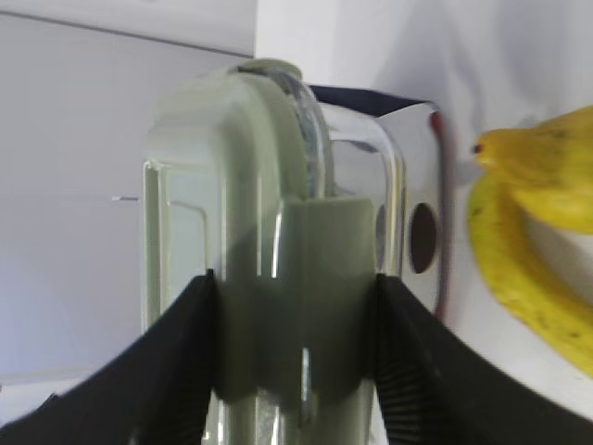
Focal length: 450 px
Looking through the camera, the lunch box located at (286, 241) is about 9.6 cm away.
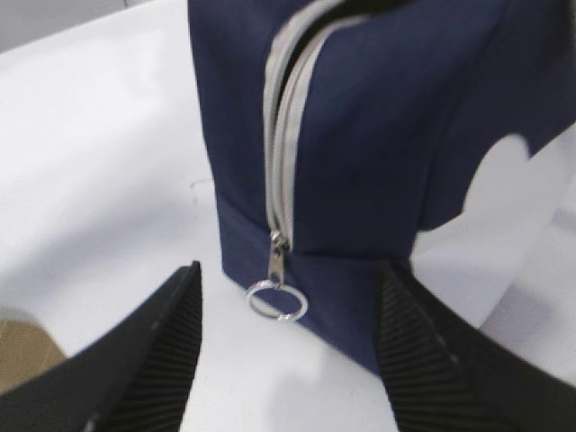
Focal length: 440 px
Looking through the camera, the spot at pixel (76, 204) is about 37.1 cm away.
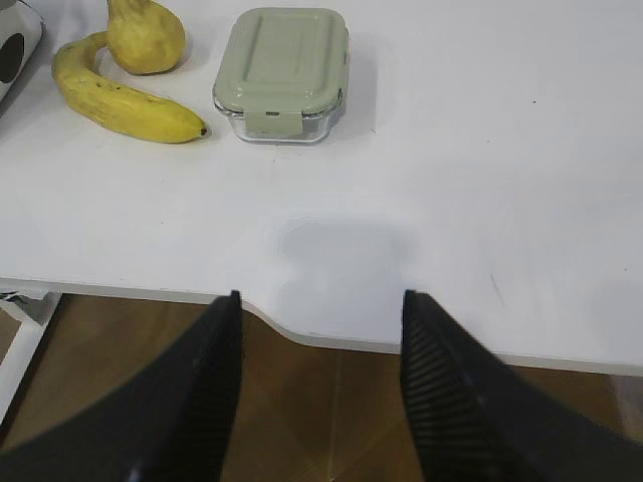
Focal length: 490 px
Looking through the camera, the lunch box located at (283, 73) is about 40.4 cm away.
